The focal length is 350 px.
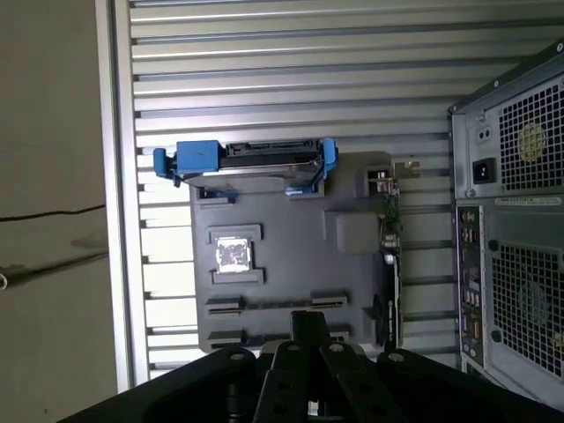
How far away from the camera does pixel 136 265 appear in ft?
1.24

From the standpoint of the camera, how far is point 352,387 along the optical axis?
0.287 ft

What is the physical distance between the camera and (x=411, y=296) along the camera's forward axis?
37.9 cm

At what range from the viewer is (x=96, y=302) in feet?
3.92

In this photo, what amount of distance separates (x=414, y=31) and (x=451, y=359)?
36.1 cm

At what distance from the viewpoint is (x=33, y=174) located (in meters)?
1.18

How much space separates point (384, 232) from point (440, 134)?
145 millimetres

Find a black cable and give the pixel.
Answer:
(55, 212)

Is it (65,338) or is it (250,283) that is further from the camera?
(65,338)

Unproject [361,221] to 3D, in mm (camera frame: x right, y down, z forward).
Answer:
(53, 4, 234)

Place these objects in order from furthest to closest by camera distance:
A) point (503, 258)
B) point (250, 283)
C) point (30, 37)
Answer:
point (30, 37), point (250, 283), point (503, 258)

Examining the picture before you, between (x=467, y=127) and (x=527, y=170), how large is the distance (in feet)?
0.32

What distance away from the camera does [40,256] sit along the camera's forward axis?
3.904ft

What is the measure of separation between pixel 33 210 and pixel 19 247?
0.14 meters

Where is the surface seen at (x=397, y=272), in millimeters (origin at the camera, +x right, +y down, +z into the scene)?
(98, 49, 298)

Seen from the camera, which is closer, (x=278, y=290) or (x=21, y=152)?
(x=278, y=290)

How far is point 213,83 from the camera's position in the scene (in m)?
0.38

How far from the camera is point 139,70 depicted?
37.5cm
